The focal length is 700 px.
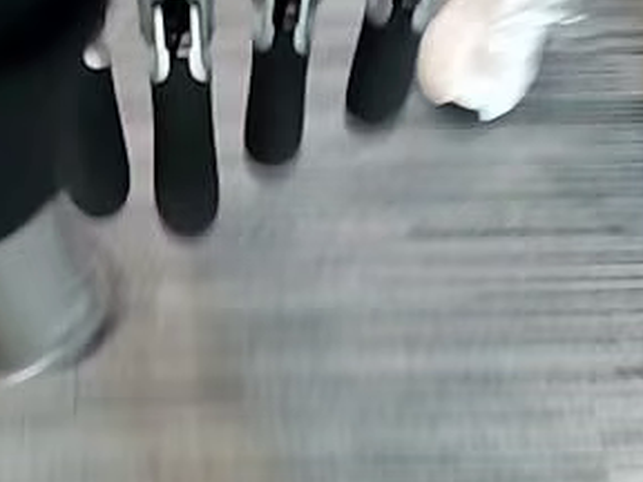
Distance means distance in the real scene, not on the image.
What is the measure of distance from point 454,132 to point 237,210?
23.2 cm

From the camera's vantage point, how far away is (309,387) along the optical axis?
2.115ft

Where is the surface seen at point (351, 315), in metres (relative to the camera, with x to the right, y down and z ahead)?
(0.025, 0.067, 0.664)

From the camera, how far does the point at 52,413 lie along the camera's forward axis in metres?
0.599

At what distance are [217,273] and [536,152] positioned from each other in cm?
33.9

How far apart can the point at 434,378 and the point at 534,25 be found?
33.9 centimetres

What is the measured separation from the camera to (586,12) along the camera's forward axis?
79.1cm

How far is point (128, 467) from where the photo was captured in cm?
60.4

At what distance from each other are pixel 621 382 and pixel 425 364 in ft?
0.578

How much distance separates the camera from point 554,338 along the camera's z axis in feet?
2.286

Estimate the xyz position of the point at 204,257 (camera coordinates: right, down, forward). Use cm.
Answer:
(-10.8, 1.6, 64.7)

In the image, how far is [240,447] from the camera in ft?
2.045

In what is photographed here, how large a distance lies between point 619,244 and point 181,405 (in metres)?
0.438

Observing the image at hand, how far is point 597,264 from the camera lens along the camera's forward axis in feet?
2.366

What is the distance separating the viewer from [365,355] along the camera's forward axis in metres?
0.659

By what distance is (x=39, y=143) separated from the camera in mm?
84

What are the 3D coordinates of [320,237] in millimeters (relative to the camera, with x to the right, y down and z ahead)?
(-2, -4, 673)

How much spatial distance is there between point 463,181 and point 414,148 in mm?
56
